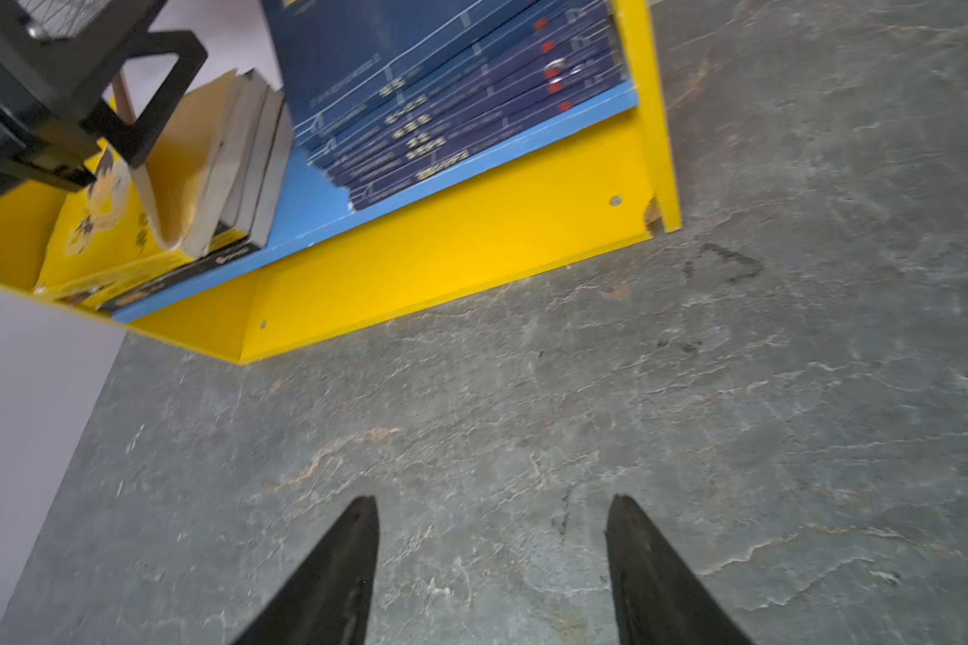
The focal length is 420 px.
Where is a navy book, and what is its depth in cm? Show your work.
Location: (478, 141)
Opposite edges: (350, 202), (624, 71)
Span in the image = sqrt((624 - 350)^2 + (202 - 71)^2) = 304 px
True span ≈ 18.1 cm
Distance from the camera = focal length * true span / span in the image = 420 * 18.1 / 304 = 25.0 cm
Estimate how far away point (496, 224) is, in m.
0.40
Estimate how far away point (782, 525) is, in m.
0.23
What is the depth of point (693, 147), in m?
0.35
